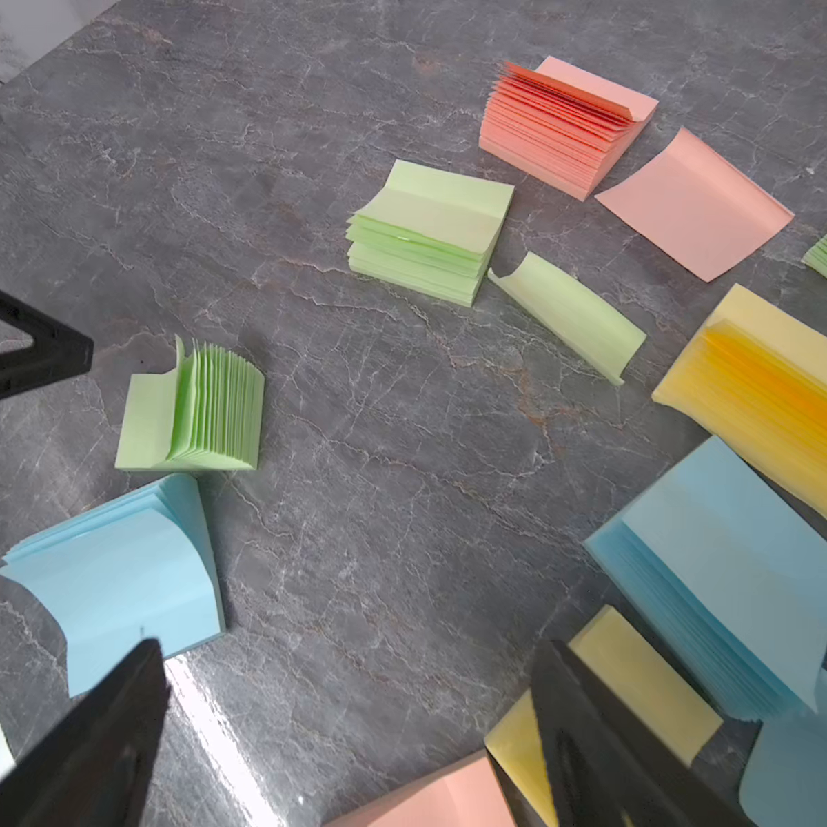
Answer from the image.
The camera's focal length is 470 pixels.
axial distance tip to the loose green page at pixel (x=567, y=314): 19 centimetres.
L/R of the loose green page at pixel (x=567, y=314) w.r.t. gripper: Right.
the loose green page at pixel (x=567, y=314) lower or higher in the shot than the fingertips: Higher.
